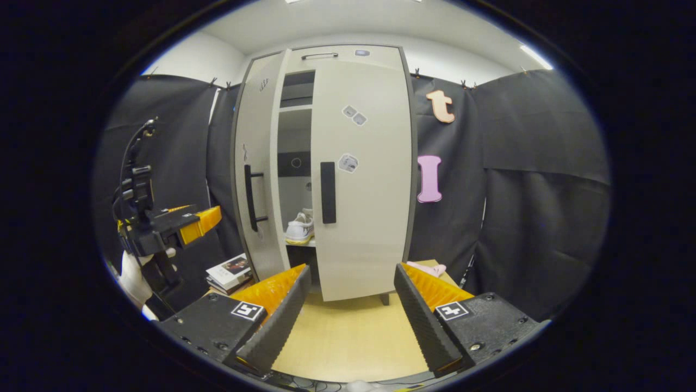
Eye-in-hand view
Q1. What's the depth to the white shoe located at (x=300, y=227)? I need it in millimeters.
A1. 469 mm.

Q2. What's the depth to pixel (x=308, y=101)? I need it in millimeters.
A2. 642 mm.

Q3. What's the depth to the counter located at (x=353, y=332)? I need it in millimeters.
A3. 416 mm.

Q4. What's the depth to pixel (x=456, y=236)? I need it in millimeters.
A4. 1022 mm.

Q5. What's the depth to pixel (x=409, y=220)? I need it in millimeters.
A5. 462 mm.

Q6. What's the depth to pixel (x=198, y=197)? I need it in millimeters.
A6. 647 mm.

